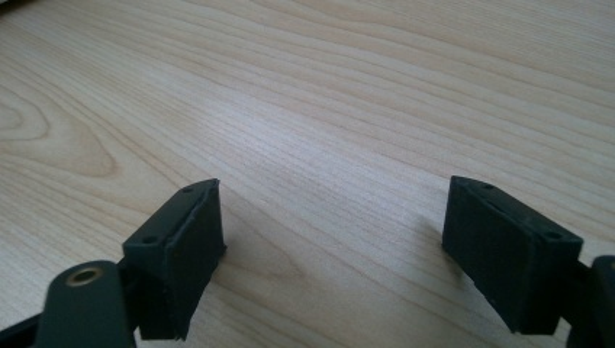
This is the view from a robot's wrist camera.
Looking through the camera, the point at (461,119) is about 12.9 cm away.
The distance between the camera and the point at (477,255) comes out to 7.5 cm.
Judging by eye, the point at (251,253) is 10.2 cm from the camera.
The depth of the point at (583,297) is 5.7 cm.
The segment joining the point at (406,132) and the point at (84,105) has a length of 13.5 cm.
